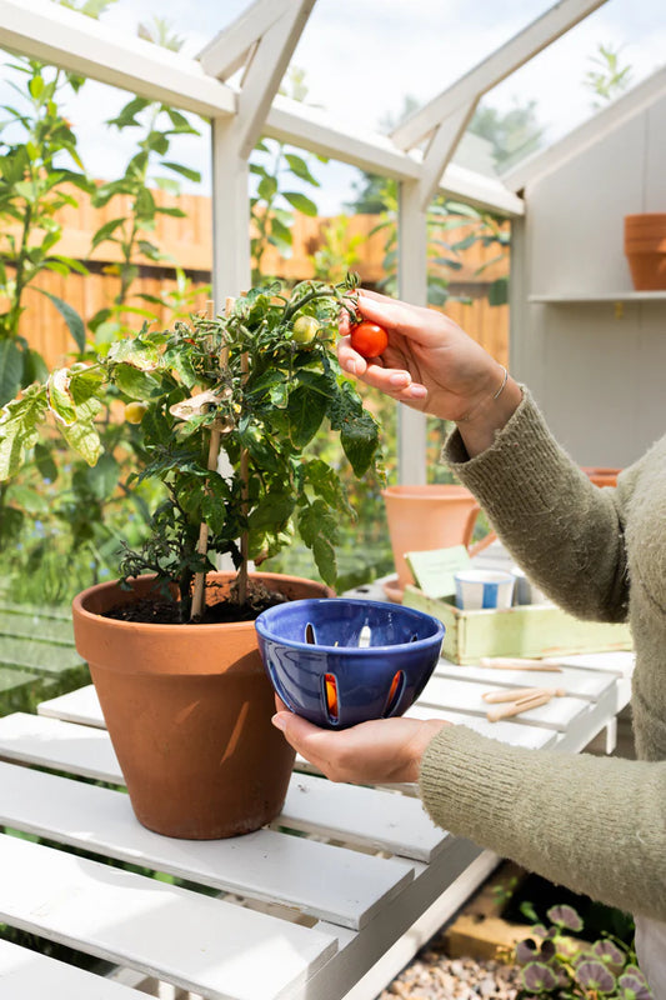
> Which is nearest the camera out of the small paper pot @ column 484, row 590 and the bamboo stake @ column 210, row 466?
the bamboo stake
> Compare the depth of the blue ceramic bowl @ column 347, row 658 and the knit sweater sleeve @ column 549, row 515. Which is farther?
the knit sweater sleeve
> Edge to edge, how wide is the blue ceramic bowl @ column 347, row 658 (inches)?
5.1 inches
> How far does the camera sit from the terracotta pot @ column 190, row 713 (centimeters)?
113.9 centimeters
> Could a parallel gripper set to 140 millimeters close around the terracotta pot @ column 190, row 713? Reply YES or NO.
NO
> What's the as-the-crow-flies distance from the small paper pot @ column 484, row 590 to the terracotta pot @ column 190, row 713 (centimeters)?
61.7 centimeters
